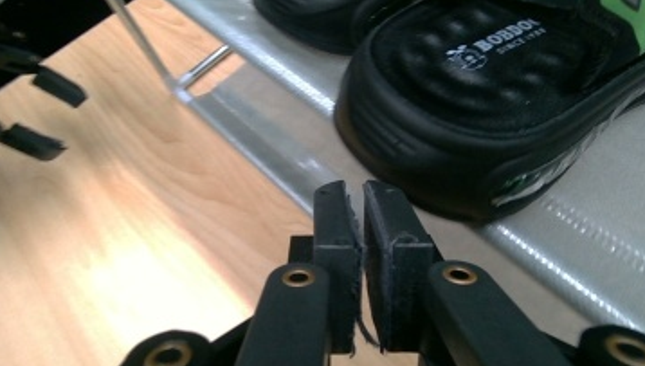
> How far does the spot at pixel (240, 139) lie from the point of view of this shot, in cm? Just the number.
37.8
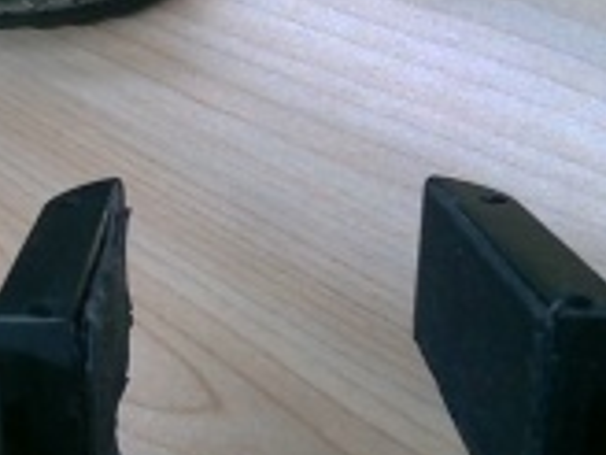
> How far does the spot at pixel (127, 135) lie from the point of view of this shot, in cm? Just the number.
17.1
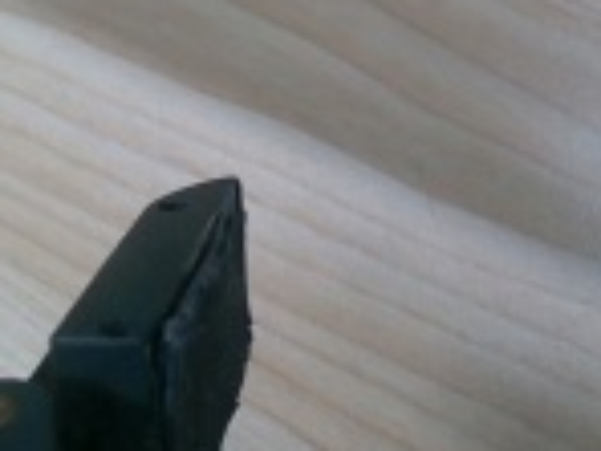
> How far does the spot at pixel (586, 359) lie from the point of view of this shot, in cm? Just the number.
13.6
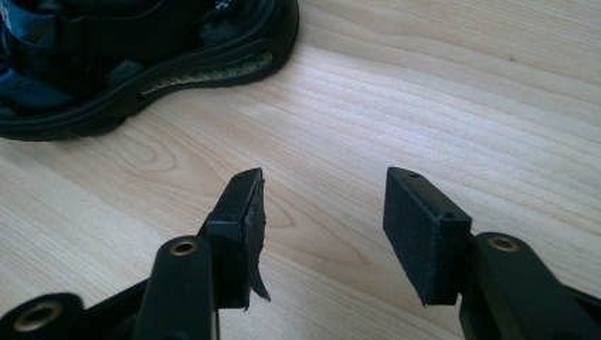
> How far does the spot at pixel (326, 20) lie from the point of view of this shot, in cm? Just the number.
18.9
